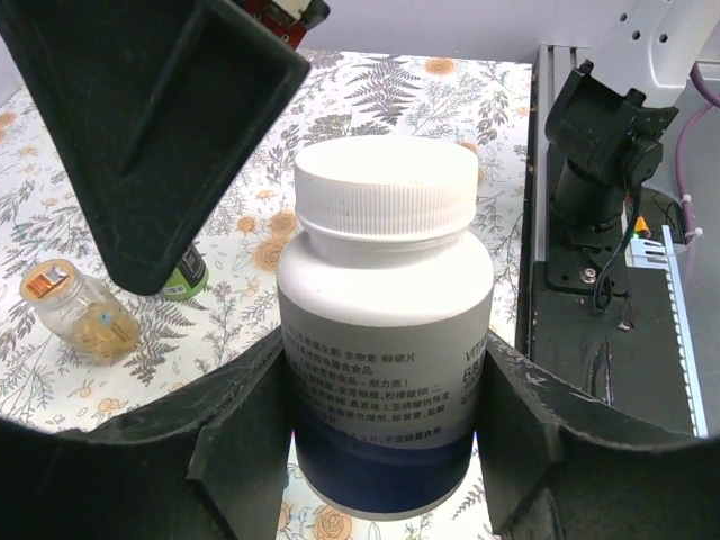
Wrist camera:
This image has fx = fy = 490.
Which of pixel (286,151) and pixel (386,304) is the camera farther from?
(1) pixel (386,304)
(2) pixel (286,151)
2

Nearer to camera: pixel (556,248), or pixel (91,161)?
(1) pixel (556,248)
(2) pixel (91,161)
2

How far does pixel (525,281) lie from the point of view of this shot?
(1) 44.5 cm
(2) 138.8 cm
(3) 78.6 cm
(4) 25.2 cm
1

